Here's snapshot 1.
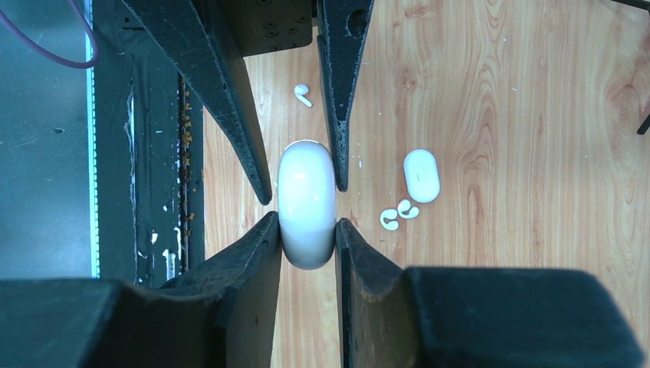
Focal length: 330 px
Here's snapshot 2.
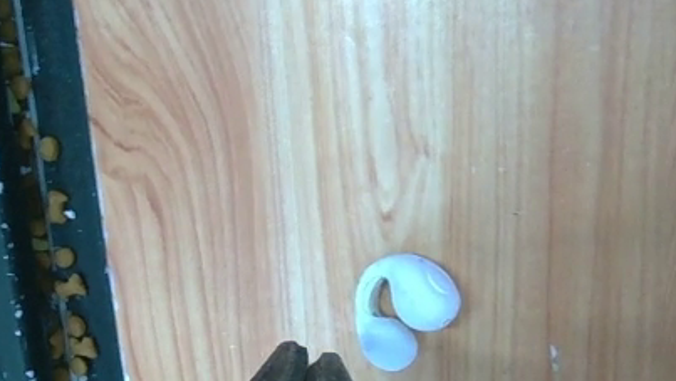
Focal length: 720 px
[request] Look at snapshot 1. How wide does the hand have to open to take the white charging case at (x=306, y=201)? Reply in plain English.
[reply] It's about 0.022 meters across.
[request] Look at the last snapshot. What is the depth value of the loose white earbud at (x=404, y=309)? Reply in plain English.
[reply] It's roughly 0.172 meters from the lens.
